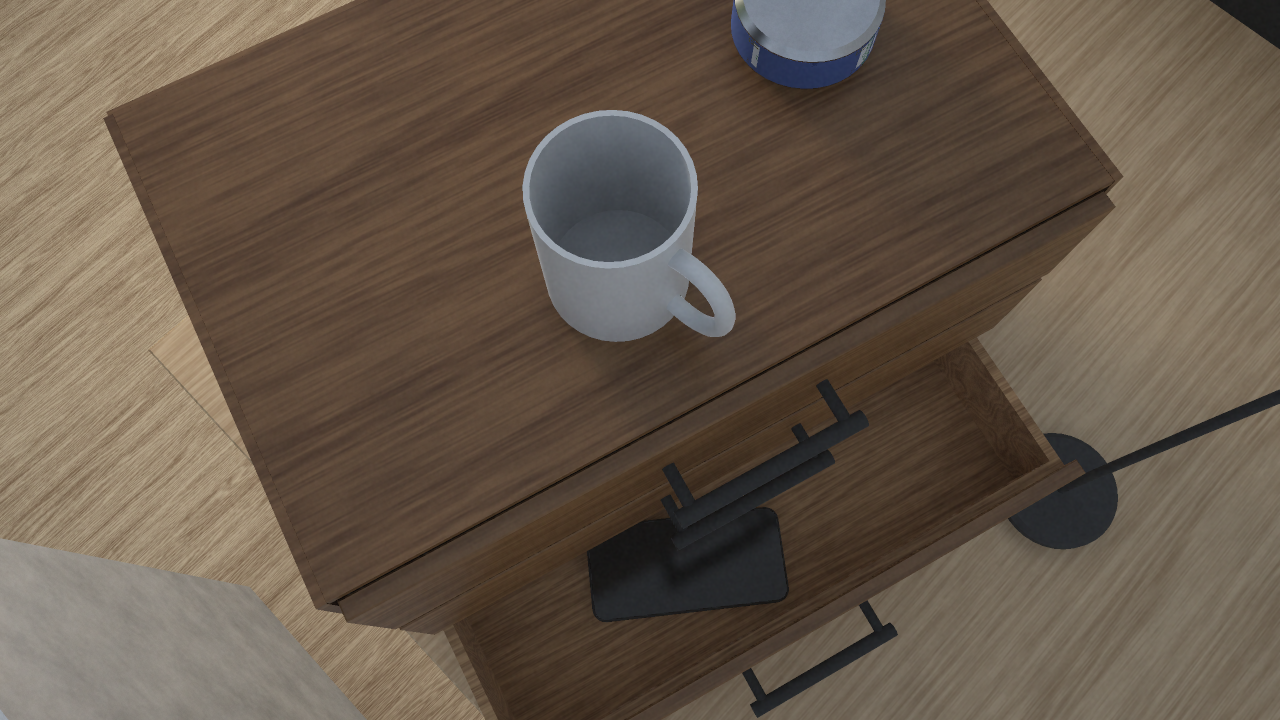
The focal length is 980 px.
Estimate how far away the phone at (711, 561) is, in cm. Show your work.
True size ≈ 16.0 cm
Edge pixels: (589, 575), (783, 553)
Size in the image = √((783 - 589)² + (575 - 553)²) = 195 px
Distance = focal length × true size / size in the image = 980 × 16.0 / 195 = 80.4 cm
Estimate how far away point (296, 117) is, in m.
0.57
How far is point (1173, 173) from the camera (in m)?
1.05
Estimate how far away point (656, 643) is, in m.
0.80
